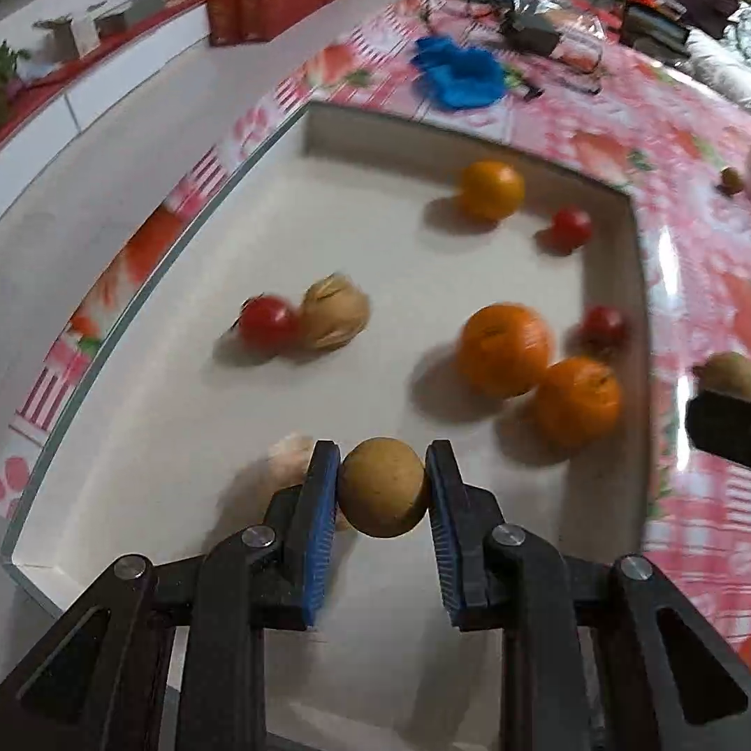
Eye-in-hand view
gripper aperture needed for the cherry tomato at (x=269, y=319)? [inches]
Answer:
1.0
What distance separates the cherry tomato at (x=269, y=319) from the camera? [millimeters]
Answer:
165
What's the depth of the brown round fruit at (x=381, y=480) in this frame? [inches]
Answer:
4.1
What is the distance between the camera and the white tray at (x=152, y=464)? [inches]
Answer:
6.0
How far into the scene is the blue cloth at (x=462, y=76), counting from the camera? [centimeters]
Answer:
32.4
